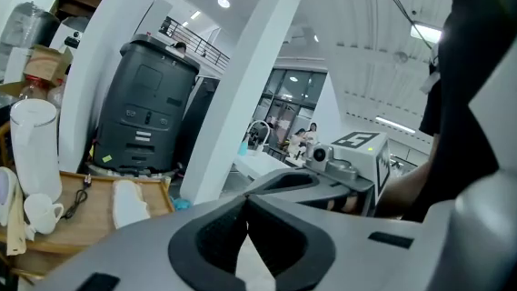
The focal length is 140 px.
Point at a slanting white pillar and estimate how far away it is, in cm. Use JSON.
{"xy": [234, 102], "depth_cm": 81.5}
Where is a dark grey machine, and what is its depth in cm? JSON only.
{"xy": [150, 89], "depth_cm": 74.9}
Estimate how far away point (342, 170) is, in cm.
13.3
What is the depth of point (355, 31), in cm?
142.9
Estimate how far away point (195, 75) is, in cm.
99.0
